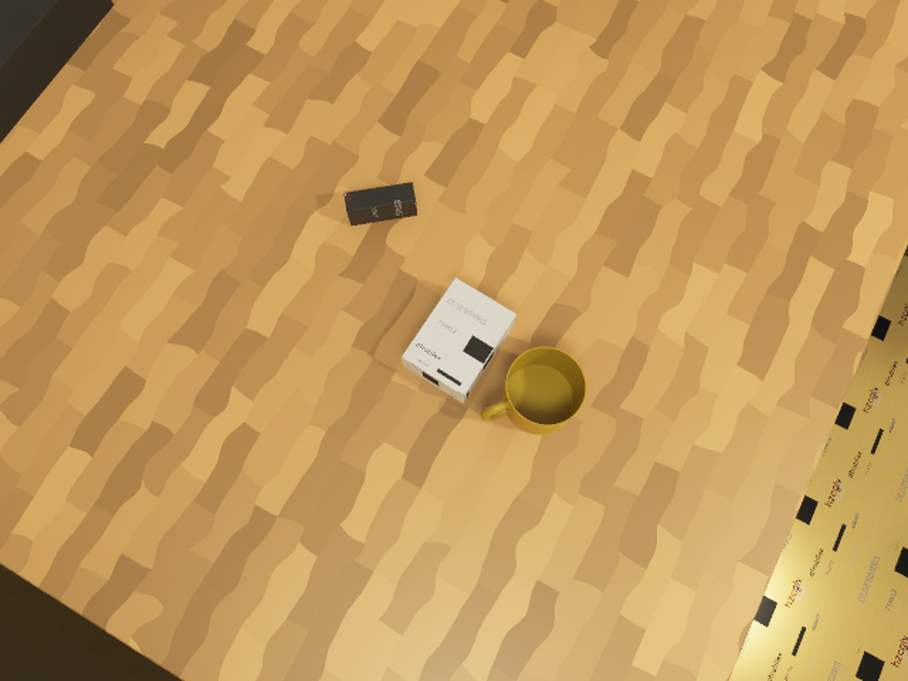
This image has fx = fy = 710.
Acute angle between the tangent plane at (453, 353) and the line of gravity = 90 degrees
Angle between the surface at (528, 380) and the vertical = 90 degrees
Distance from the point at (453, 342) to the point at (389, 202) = 0.189 m
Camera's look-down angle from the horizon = 74 degrees
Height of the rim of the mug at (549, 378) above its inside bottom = 0.068 m
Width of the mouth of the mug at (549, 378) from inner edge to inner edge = 0.083 m
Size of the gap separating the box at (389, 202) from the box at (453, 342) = 0.109 m
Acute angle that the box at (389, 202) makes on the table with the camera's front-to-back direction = 80 degrees
